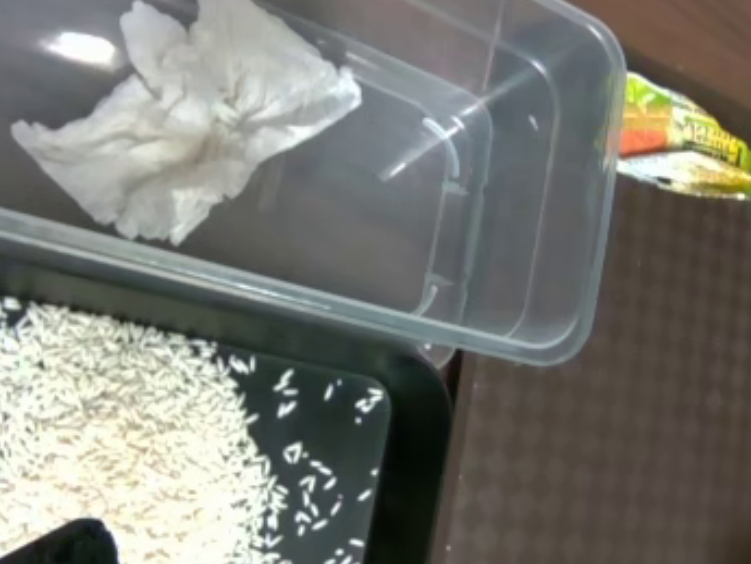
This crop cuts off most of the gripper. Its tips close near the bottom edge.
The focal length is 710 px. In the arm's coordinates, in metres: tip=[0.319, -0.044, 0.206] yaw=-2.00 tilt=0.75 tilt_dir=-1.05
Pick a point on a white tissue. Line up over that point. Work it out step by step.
White tissue: pixel (231, 92)
Where the gripper would land: (190, 454)
Offset right in the image ≈ 0.003 m
Offset up in the image ≈ 0.139 m
Image right, in the arm's axes = (cos(yaw), sin(yaw)) = (cos(-2.00), sin(-2.00)) = (-0.416, -0.909)
Image up, in the arm's axes = (-sin(yaw), cos(yaw)) = (0.909, -0.416)
Move = offset right × image right + offset up × image up = 0.003 × (-0.416, -0.909) + 0.139 × (0.909, -0.416) = (0.125, -0.061) m
Goal = tip + move = (0.319, -0.044) + (0.125, -0.061) = (0.444, -0.105) m
Length of the move = √(0.125² + (-0.061)²) = 0.139 m
Lined up to begin with (within 0.02 m)? 0.139 ≥ 0.02, so no
